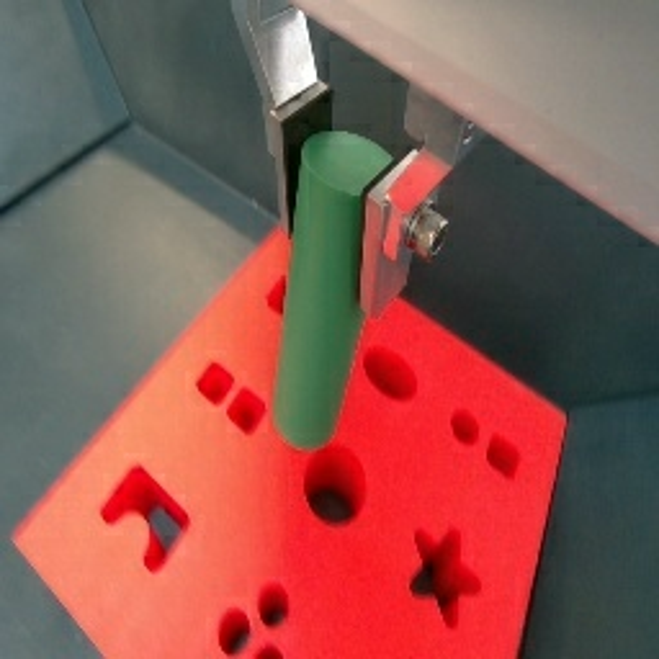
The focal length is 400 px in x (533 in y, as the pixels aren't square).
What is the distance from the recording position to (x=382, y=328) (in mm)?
281

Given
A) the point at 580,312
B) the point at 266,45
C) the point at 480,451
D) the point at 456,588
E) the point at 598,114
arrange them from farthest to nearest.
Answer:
the point at 580,312 → the point at 480,451 → the point at 456,588 → the point at 266,45 → the point at 598,114

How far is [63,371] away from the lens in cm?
30.0

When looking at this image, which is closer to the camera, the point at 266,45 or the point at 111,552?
the point at 266,45

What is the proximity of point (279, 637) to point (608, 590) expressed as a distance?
186 millimetres

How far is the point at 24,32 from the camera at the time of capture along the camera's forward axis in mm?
388

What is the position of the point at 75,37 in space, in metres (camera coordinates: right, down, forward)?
(-0.258, -0.230, 0.417)

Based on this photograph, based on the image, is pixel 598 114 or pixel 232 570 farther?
pixel 232 570

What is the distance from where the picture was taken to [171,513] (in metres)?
0.239

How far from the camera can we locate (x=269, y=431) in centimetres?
23.7

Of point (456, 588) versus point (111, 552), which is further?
point (456, 588)

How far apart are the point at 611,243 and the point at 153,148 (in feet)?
1.385

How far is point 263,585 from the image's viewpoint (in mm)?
199

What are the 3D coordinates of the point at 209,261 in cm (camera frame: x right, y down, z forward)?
(-10.2, -4.6, 36.4)

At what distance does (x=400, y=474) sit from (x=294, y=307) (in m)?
0.121

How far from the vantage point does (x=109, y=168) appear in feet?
1.346

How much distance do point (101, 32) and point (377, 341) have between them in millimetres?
391

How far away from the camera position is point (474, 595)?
206mm

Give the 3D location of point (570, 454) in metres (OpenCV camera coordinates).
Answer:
(0.182, 0.069, 0.293)

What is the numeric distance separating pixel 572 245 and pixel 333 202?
0.221 metres

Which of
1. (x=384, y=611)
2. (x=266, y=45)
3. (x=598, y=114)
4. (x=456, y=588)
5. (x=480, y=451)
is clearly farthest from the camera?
(x=480, y=451)

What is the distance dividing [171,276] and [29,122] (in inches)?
7.61

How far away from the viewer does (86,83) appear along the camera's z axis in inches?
16.53
